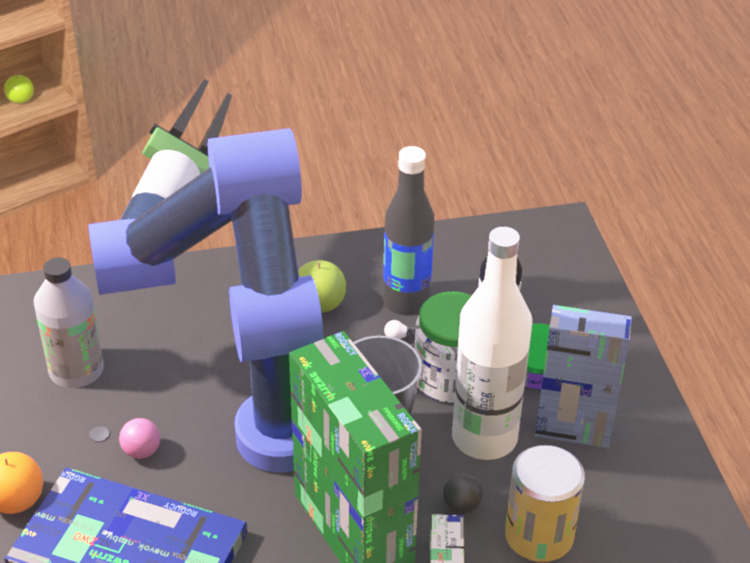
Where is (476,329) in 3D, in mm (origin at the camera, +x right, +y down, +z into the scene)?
(107, 51, 1462)

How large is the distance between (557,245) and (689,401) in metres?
0.901

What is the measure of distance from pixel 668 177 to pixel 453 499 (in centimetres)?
180.1

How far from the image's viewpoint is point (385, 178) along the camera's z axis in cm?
312.9

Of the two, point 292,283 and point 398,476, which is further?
point 292,283

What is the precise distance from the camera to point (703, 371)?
8.860 feet

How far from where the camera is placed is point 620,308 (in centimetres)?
177.1

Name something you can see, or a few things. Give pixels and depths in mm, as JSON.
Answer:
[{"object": "box", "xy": [353, 454], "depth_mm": 1321}, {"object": "can", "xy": [544, 503], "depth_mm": 1410}]

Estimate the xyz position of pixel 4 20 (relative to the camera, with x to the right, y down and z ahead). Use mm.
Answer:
(-750, -528, 2822)

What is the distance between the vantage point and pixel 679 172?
3.159m

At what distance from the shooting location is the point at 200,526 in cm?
148.4

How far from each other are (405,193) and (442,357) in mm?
200

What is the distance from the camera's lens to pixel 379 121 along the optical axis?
3.288 meters

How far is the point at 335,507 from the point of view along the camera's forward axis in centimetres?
142.8

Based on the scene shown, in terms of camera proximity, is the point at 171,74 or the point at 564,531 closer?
the point at 564,531

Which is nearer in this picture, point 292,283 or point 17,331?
point 292,283

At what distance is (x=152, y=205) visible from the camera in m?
1.585

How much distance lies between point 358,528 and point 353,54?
226.1 cm
